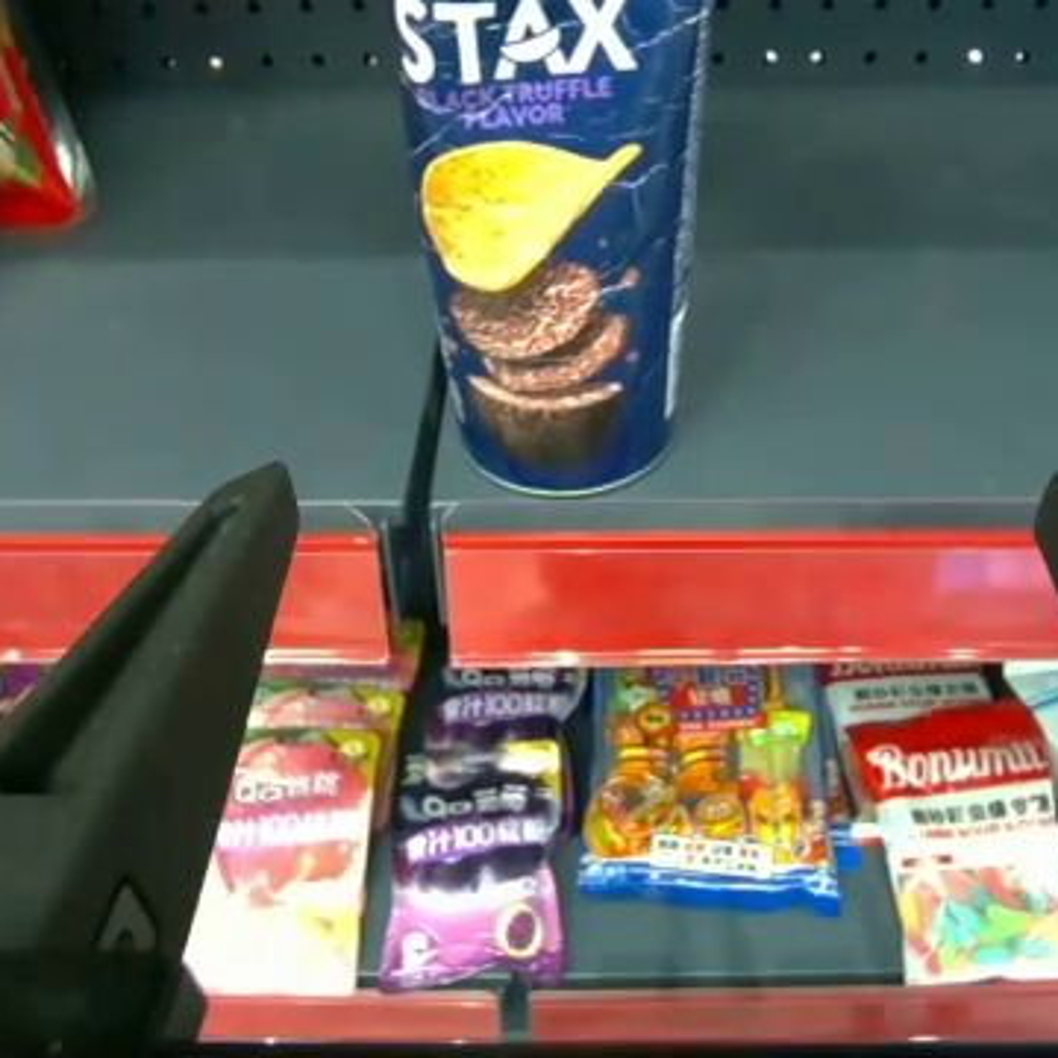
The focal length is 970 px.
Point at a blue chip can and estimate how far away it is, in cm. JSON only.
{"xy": [545, 236], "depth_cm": 22.1}
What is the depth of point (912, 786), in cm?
62.3
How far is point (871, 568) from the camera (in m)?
0.269
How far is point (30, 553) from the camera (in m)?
0.286
